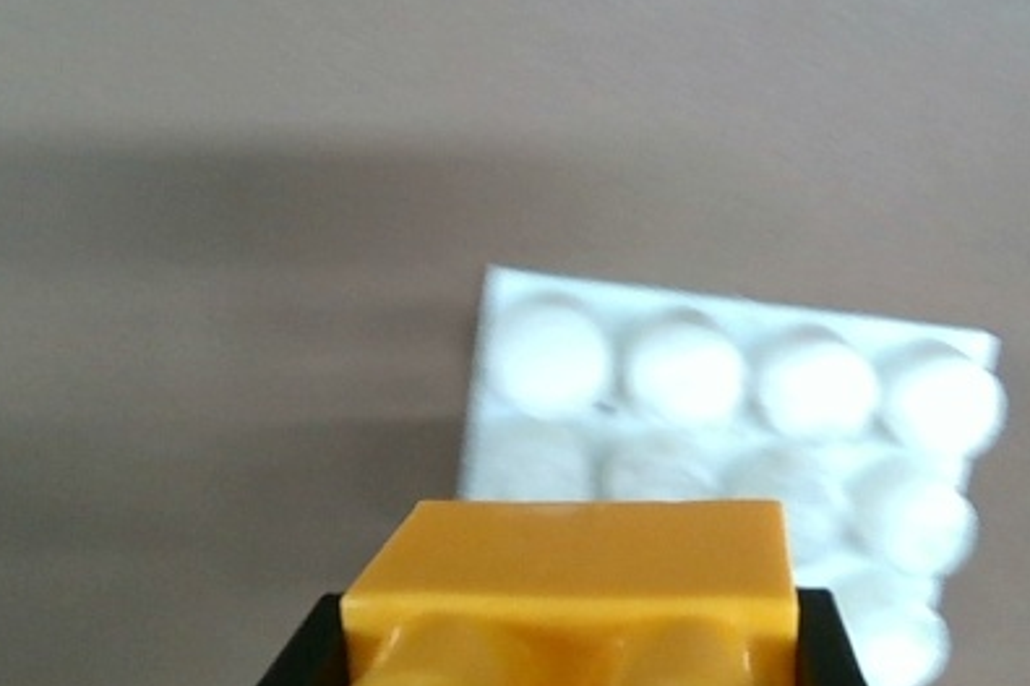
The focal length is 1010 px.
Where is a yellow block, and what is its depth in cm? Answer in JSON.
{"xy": [590, 658], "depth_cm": 13.2}
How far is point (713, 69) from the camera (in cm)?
24.0
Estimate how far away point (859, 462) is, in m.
0.26
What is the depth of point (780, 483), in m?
0.25
